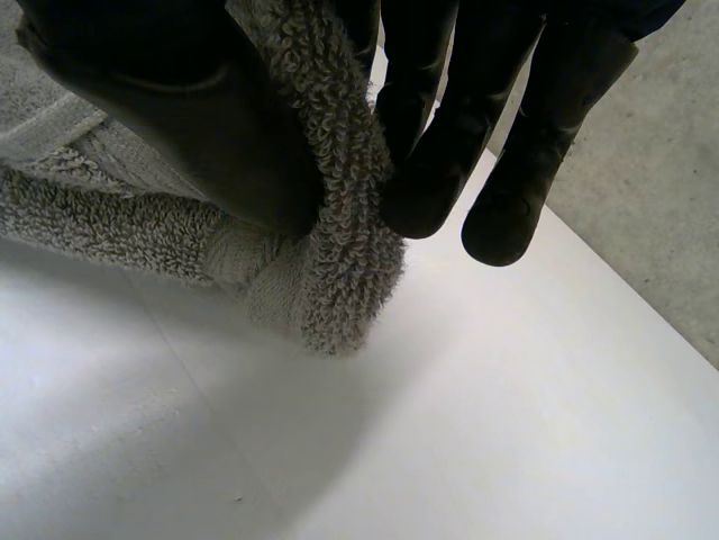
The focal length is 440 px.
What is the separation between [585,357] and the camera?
0.360 metres

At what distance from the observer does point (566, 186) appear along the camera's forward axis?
57.7 cm

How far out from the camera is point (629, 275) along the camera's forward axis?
556 mm

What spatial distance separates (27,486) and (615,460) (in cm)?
31.5

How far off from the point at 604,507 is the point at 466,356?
0.371 ft

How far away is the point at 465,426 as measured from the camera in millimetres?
236

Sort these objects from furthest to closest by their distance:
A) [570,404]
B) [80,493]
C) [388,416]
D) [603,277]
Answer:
[603,277] > [570,404] > [388,416] > [80,493]

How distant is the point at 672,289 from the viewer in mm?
534

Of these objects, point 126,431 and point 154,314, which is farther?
point 154,314

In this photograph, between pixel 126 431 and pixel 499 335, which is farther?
pixel 499 335

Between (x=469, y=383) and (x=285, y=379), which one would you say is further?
(x=469, y=383)

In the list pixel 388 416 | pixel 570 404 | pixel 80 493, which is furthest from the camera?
pixel 570 404

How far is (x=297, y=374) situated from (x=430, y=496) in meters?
0.081

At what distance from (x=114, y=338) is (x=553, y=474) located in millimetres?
236

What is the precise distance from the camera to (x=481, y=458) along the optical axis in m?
0.226

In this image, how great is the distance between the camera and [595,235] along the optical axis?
0.570m

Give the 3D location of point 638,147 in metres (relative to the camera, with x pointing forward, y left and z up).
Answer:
(0.519, -0.335, 0.140)

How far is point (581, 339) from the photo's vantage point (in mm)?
377

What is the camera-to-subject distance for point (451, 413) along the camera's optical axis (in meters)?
0.237

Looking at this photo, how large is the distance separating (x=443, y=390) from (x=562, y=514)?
87 millimetres

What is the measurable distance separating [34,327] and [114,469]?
59 mm

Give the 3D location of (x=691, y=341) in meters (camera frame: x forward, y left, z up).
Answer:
(0.533, -0.409, -0.091)

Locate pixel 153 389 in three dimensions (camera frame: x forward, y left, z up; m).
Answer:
(0.164, 0.075, -0.046)
